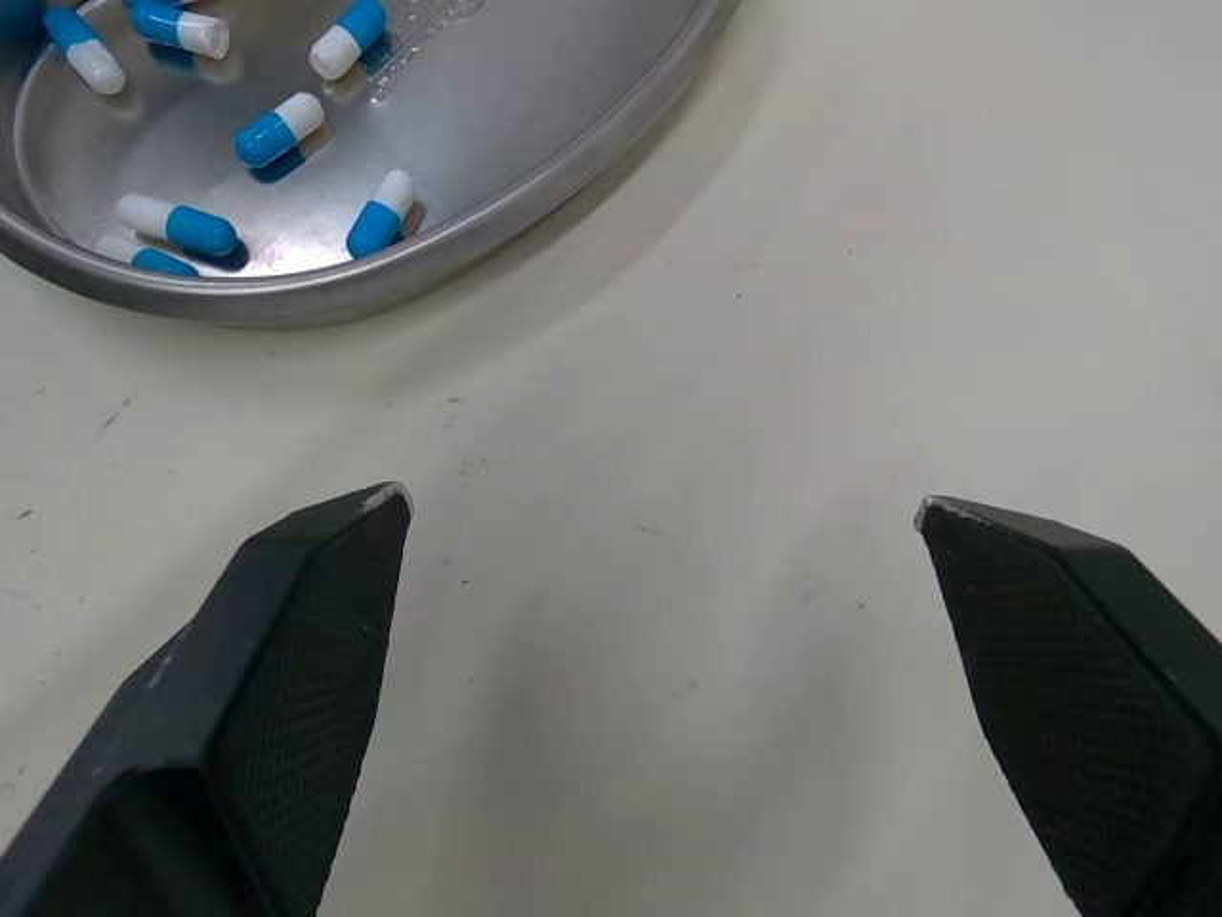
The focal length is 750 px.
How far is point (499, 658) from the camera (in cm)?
12.7
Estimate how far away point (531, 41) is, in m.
0.166
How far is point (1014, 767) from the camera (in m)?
0.080
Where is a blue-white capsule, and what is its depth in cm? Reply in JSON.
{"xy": [205, 234], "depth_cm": 13.9}
